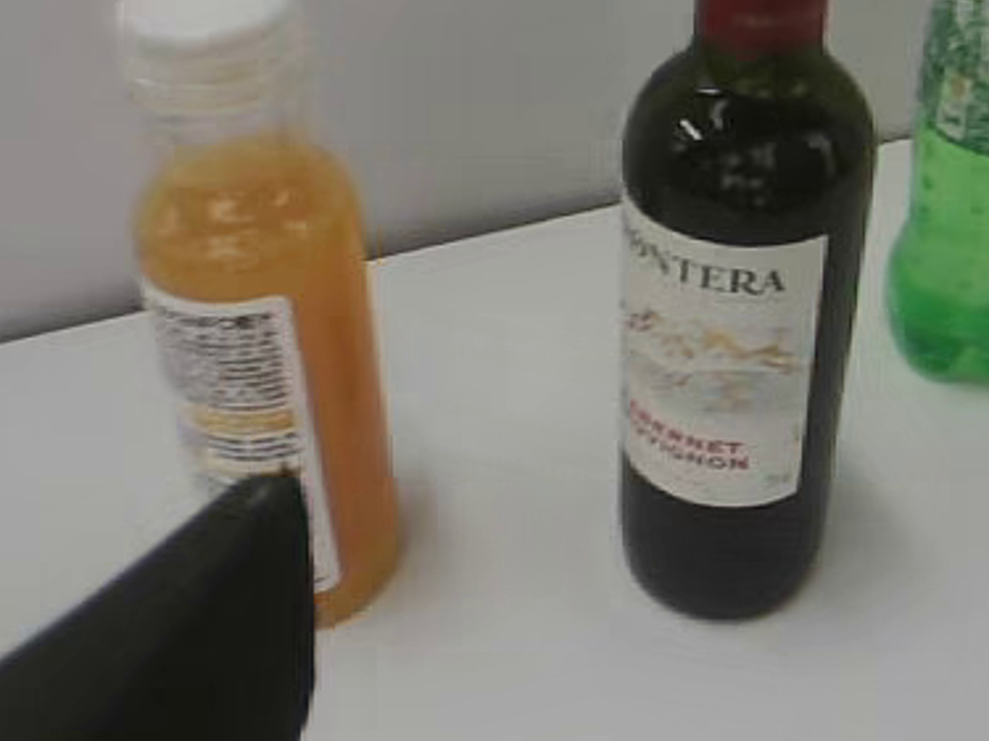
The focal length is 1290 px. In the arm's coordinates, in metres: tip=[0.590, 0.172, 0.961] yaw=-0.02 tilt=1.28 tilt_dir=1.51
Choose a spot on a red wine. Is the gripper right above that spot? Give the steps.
Red wine: at (745, 270)
Going straight down, the gripper lands: below the picture
Offset right in the picture ≈ 0.027 m
Offset up in the picture ≈ 0.124 m
Picture right, in the arm's axes = (cos(yaw), sin(yaw)) = (cos(-0.02), sin(-0.02)) = (1.000, -0.020)
Picture up, in the arm's axes = (-sin(yaw), cos(yaw)) = (0.020, 1.000)
Move = offset right · picture right + offset up · picture up = 0.027 · (1.000, -0.020) + 0.124 · (0.020, 1.000) = (0.029, 0.123) m
Goal = tip + move = (0.590, 0.172) + (0.029, 0.123) = (0.619, 0.295) m
Length of the move = √(0.029² + 0.123²) = 0.126 m
Lined up (within 0.02 m)? 0.126 ≥ 0.02, so no
